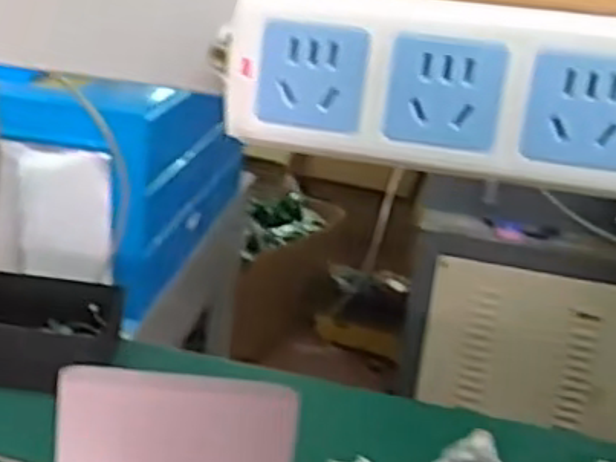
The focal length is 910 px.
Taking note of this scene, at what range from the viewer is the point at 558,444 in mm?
1217

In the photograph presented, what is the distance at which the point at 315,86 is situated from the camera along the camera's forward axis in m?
0.29

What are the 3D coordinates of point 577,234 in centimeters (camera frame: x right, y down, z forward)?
(59.5, 0.4, 212.9)

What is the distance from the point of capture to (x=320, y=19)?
0.943ft

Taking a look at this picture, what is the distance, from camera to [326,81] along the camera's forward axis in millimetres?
293

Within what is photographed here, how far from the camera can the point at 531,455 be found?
1277mm

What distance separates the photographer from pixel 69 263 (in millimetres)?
1577

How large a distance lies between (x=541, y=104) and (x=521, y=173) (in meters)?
0.02

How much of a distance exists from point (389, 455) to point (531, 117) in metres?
0.94

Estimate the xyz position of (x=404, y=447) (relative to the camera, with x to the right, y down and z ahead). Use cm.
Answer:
(11.5, 26.3, 117.0)

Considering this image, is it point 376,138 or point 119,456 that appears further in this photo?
point 119,456

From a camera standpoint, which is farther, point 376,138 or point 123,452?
point 123,452

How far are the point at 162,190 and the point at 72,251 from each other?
210mm

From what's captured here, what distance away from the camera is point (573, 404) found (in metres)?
2.37

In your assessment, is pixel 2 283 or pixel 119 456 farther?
pixel 2 283

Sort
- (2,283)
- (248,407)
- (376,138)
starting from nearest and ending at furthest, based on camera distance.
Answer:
1. (376,138)
2. (248,407)
3. (2,283)

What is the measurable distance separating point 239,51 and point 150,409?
13.70 inches

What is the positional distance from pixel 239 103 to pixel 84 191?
1.32 metres

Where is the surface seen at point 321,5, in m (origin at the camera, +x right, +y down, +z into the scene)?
(0.004, -0.072, 0.291)

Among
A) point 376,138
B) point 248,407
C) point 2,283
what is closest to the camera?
point 376,138

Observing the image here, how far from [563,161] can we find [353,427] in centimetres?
99.1

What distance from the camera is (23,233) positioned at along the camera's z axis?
1.62 meters

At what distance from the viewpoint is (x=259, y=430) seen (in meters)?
0.59
